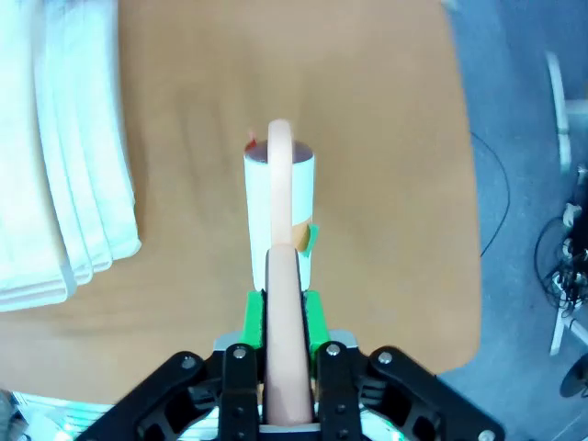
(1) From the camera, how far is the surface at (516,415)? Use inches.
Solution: ~54.4 inches
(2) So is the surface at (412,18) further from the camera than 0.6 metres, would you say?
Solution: no
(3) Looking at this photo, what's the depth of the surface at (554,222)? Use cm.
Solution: ~109.9 centimetres
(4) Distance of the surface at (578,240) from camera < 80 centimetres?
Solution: no
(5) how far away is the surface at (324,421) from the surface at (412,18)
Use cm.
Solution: ~36.6 centimetres
